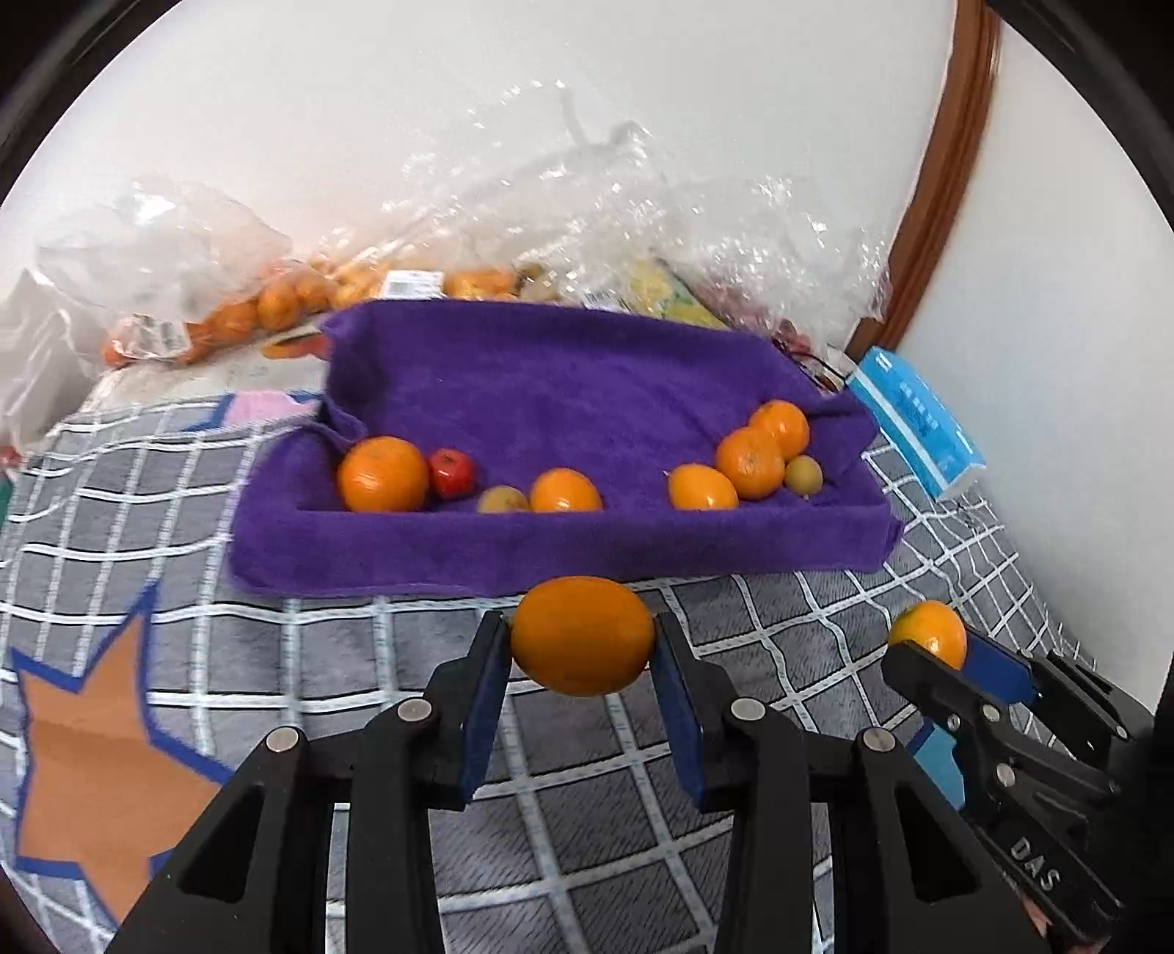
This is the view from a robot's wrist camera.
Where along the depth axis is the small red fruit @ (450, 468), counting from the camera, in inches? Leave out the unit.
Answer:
7.9
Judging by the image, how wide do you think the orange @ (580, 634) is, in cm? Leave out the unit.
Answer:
3.5
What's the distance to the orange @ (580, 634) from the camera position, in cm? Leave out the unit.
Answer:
10.3
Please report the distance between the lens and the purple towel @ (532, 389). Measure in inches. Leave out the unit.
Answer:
11.2
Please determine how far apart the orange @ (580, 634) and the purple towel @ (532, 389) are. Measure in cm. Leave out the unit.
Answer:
21.5
